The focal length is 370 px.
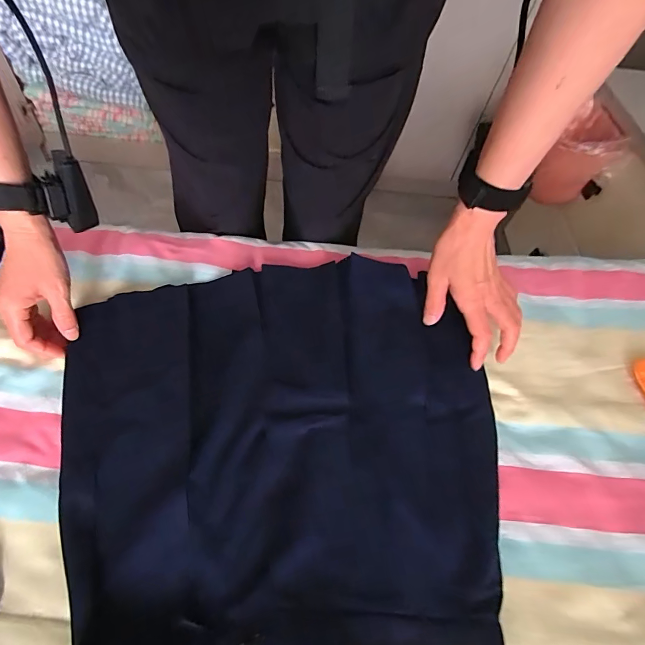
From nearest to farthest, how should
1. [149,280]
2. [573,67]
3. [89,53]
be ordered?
1. [573,67]
2. [149,280]
3. [89,53]

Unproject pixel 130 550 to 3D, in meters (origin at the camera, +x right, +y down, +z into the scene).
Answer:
(-0.162, 0.190, 0.276)

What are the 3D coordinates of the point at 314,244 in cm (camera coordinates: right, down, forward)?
(-1.6, -10.5, 53.3)

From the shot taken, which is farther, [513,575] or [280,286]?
[280,286]

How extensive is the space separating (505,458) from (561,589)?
0.117 meters

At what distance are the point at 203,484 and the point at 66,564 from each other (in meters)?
0.126

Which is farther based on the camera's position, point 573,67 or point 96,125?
point 96,125

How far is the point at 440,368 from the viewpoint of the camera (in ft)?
1.381

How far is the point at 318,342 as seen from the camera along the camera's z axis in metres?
0.433

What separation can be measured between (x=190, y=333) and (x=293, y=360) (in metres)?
0.119

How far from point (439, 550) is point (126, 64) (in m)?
1.385

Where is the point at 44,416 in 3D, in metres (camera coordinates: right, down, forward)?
(-0.280, 0.094, 0.337)

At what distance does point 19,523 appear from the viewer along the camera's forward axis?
0.929 ft

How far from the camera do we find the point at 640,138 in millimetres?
725

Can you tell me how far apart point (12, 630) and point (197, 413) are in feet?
0.725

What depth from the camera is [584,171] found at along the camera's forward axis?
0.814 meters

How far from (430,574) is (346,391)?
0.177 m

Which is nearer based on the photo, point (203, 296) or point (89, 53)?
point (203, 296)

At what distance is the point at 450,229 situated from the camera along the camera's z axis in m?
0.397

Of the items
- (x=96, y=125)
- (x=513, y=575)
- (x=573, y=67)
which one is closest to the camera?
(x=573, y=67)

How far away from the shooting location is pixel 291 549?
0.995 ft

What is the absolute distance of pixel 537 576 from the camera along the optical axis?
33.3cm

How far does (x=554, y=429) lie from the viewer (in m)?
0.422
